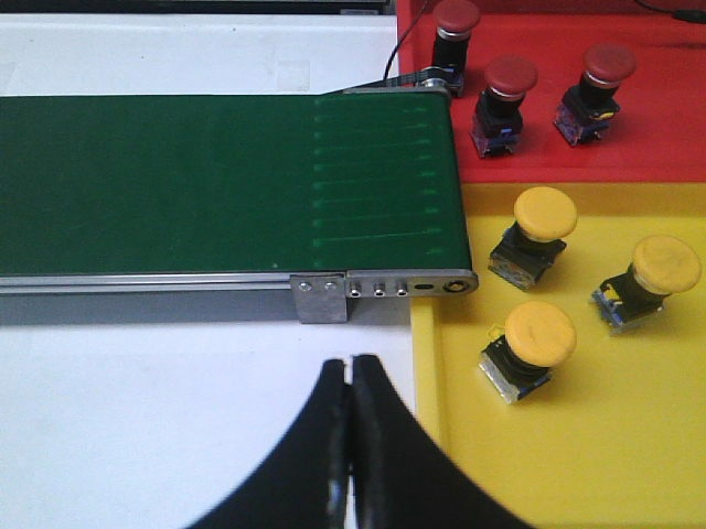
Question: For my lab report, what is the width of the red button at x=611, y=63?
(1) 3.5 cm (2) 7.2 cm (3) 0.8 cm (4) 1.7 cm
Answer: 1

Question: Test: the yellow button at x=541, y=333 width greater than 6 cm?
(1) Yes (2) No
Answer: 2

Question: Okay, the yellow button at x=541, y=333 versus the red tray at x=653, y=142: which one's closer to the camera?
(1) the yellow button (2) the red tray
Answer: 1

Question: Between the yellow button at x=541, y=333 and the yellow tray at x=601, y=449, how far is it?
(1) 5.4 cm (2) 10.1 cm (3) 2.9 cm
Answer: 2

